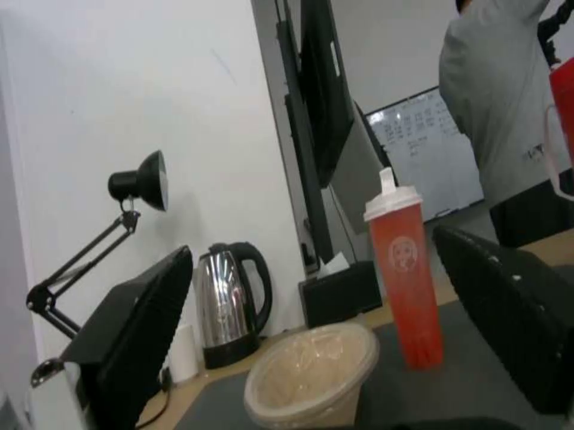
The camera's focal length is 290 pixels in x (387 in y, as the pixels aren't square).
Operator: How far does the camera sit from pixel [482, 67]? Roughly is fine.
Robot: 119 cm
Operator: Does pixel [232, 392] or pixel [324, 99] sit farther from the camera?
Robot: pixel [324, 99]
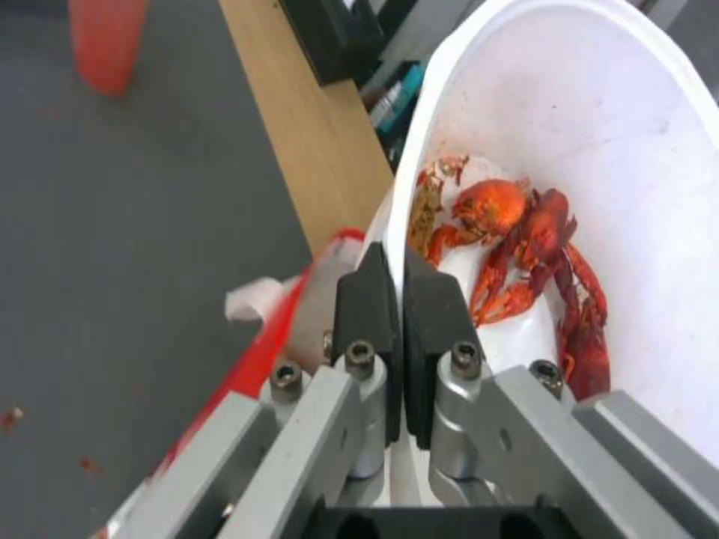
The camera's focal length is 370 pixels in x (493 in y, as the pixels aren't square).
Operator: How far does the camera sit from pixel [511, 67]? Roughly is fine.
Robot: 18 cm
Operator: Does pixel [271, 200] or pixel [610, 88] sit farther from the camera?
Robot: pixel [271, 200]
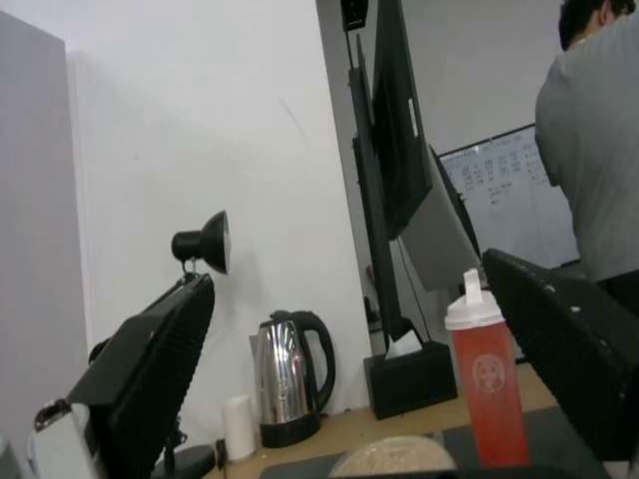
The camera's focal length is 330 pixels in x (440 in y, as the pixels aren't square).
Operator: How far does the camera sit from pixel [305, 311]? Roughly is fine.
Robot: 87 cm
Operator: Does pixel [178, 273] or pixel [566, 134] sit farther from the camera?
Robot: pixel [566, 134]
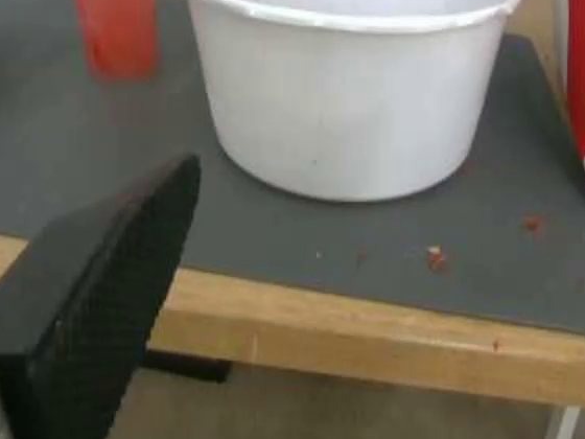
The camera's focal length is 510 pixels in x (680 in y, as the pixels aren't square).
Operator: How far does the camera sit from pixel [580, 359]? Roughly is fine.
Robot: 22 cm
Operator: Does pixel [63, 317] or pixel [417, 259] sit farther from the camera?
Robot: pixel [417, 259]
